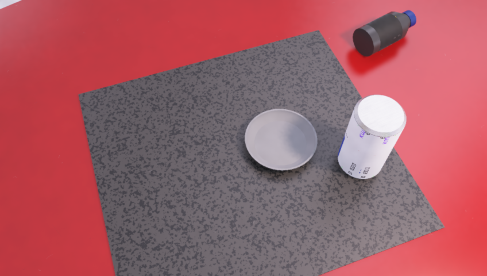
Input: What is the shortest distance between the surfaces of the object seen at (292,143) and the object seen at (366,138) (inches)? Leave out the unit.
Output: 1.3
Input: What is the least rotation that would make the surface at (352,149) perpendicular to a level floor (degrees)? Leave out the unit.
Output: 0
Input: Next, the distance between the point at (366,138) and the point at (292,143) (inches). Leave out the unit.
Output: 5.5
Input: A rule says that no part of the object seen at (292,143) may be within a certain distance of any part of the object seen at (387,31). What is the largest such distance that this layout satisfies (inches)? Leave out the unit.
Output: 7.1
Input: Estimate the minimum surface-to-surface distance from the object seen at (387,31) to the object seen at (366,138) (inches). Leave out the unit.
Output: 6.7
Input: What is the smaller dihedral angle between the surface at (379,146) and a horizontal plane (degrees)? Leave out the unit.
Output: 90
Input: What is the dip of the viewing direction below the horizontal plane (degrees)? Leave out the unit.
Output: 58
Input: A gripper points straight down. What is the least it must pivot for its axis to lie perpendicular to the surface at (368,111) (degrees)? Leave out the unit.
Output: 0
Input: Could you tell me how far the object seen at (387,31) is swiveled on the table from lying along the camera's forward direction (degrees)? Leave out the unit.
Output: 57
